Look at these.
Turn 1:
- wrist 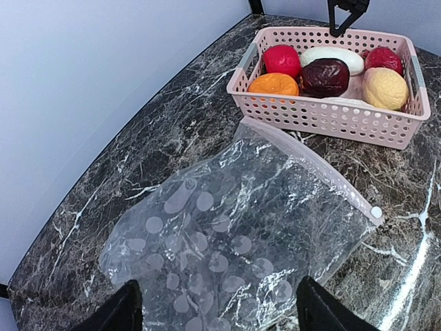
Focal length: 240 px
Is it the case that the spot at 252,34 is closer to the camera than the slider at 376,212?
No

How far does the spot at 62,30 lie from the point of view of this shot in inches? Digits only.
13.9

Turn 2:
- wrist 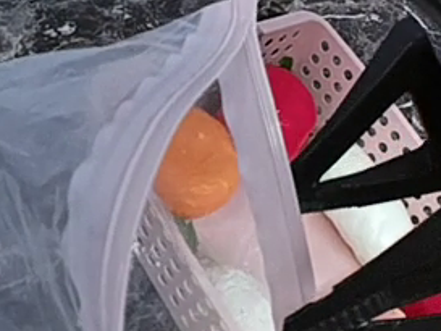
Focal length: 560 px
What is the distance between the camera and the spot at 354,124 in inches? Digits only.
7.2

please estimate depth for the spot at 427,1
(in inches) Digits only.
4.4

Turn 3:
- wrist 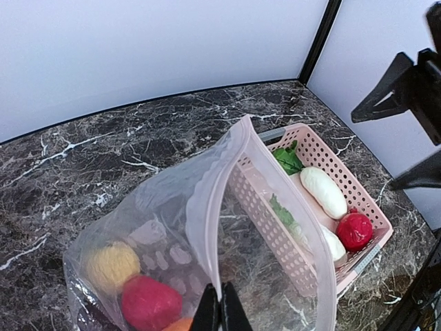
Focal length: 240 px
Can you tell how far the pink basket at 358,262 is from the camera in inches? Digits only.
12.0

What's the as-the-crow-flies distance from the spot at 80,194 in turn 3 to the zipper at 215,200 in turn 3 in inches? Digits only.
15.1

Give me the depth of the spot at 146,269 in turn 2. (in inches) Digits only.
13.9

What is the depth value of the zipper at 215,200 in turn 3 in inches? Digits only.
3.9

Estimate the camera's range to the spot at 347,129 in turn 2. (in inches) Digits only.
7.2

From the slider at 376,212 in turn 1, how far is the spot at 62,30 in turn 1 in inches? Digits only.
24.5

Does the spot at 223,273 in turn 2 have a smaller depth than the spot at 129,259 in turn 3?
No

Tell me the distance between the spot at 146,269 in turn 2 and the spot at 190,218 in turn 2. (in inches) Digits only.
1.7

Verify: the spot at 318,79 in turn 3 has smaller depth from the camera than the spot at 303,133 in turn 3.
No

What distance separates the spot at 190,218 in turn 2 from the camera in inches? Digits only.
14.1

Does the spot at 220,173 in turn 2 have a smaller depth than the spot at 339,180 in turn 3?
Yes

